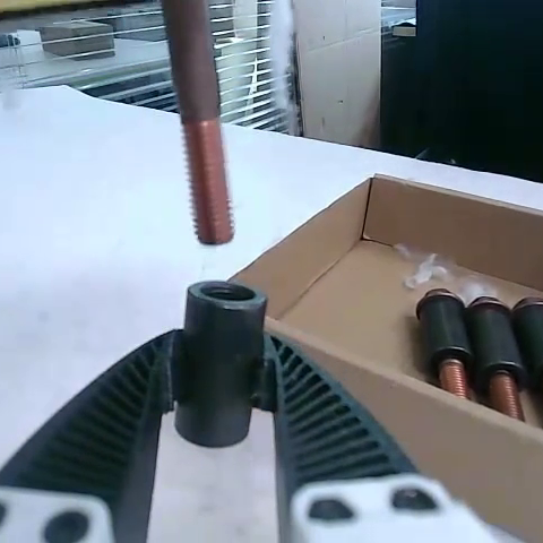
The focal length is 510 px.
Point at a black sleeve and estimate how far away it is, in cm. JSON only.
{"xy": [222, 356], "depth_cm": 11.6}
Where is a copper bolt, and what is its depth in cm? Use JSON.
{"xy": [200, 136], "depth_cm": 10.4}
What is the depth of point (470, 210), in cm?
26.6
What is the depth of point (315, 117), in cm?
148.4
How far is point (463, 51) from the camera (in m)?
0.650
